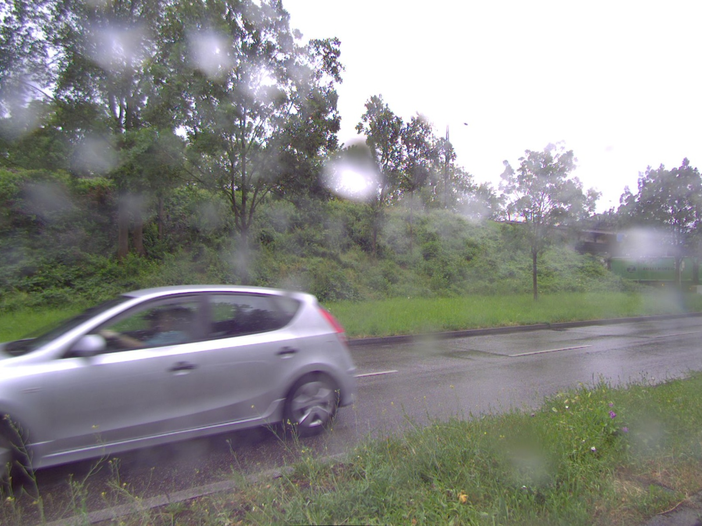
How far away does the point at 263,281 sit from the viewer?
712 inches

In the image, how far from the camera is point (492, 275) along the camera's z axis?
85.5 feet

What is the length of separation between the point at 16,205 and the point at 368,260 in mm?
15819

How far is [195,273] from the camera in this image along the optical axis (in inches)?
691

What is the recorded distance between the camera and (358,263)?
2233 centimetres

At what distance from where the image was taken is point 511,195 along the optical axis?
2172cm

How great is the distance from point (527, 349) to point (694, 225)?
24.5 m

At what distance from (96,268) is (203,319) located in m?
13.8

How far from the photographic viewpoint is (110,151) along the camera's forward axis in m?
11.5

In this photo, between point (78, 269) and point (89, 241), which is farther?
point (89, 241)

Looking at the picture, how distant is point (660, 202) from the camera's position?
96.6 feet

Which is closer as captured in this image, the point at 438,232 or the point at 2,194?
the point at 2,194

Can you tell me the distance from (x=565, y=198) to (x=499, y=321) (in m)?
9.83

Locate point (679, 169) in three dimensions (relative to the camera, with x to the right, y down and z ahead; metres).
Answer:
(20.76, -5.67, 28.02)

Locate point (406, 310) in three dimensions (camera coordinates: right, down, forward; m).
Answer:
(1.81, 1.50, 14.30)

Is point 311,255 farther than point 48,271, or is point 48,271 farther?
point 311,255

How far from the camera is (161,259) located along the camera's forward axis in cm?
1697

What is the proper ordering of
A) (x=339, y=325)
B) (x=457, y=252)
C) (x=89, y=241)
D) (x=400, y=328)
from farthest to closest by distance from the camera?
(x=457, y=252)
(x=89, y=241)
(x=400, y=328)
(x=339, y=325)

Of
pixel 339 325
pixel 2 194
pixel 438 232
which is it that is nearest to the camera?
pixel 339 325

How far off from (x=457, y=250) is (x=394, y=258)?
5.94m

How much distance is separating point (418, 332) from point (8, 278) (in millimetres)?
12916

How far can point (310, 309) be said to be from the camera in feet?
19.6

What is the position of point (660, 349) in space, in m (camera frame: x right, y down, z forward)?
(6.52, 1.75, 9.30)
